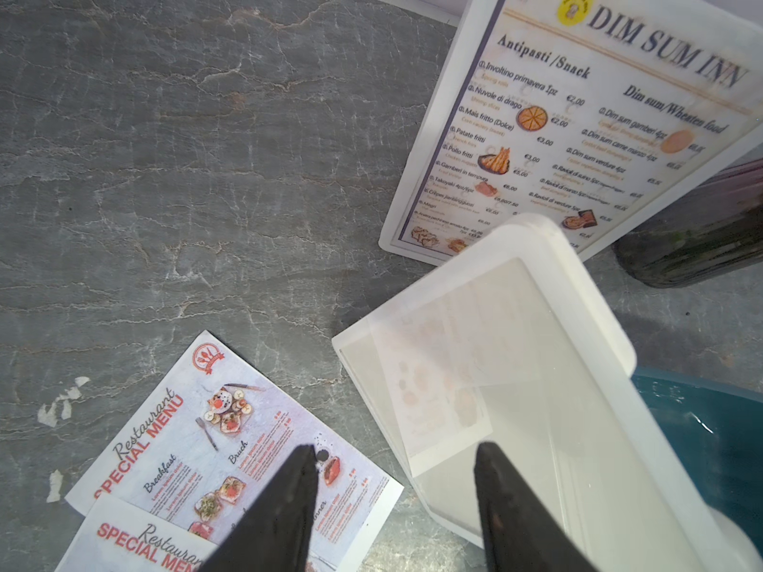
**Question:** How far off are the gripper fingertips from the teal tray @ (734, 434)?
**Answer:** It measures 42.3 centimetres.

